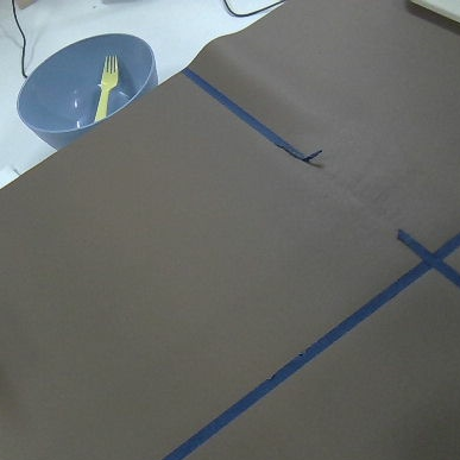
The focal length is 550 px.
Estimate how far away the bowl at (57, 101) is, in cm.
68.2
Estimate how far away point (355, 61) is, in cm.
55.3
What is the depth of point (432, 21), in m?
0.553
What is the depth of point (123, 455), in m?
0.424
